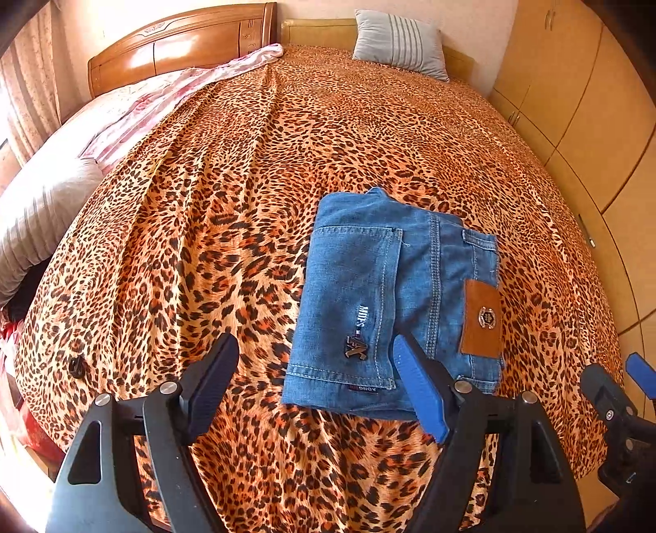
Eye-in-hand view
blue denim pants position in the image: (x=385, y=295)
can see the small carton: No.
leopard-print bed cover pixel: (x=253, y=171)
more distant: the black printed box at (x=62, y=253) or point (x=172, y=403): Not in frame.
